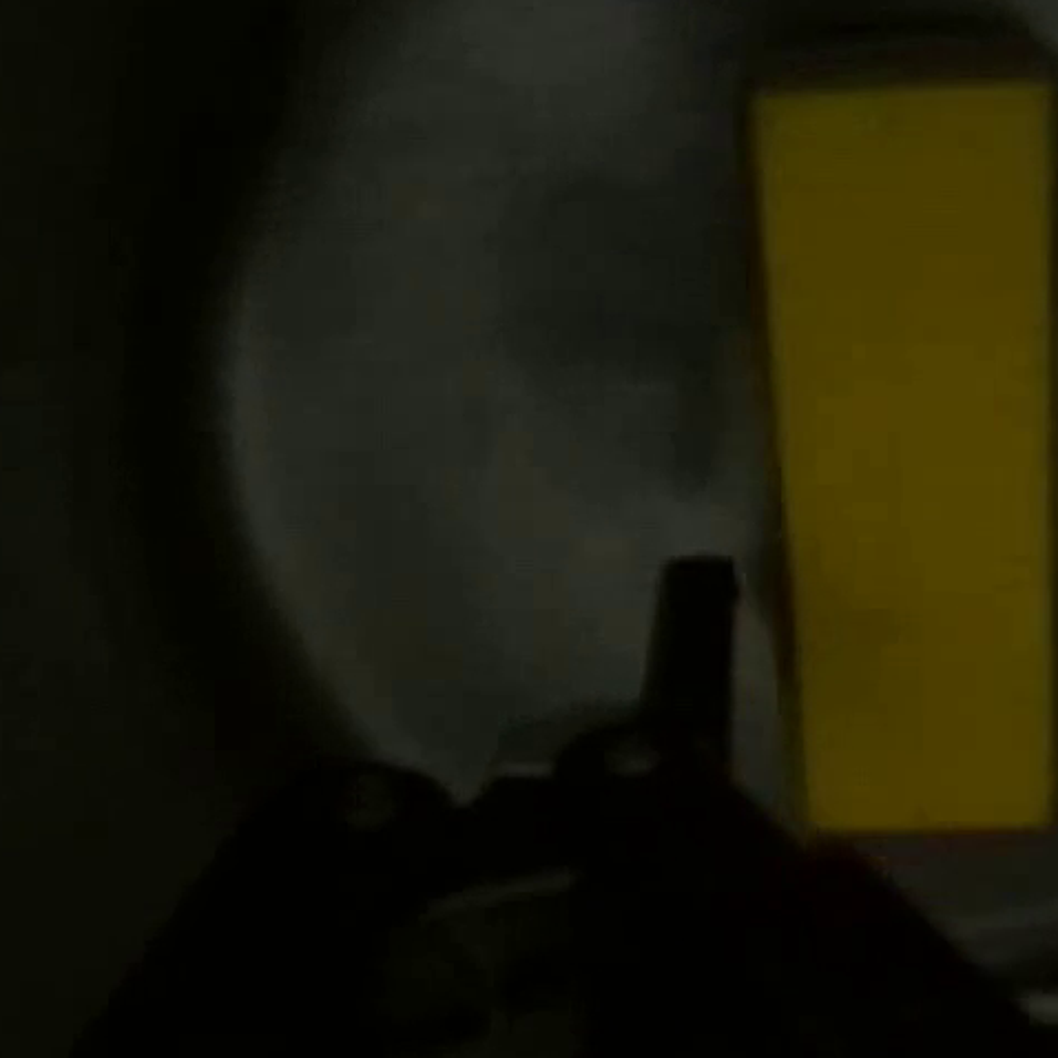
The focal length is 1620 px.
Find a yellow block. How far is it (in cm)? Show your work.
Position in the image: (897, 158)
Endpoints: (777, 452), (1054, 450)
Size in pixels = √((1054 - 777)² + (452 - 450)²) = 277 px
Actual size ≈ 2.8 cm
Depth = focal length × actual size / size in pixels = 1620 × 2.8 / 277 = 16.4 cm
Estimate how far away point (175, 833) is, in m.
0.174
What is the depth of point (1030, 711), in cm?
17.7
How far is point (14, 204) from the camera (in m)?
0.128
